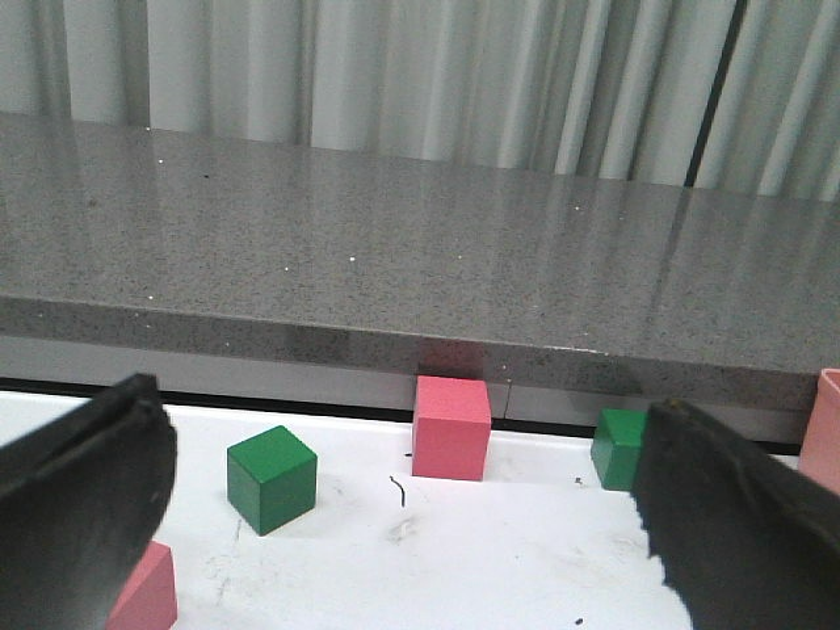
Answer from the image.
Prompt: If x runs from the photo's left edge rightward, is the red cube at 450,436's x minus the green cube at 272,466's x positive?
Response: yes

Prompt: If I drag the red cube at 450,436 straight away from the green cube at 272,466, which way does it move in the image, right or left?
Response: right

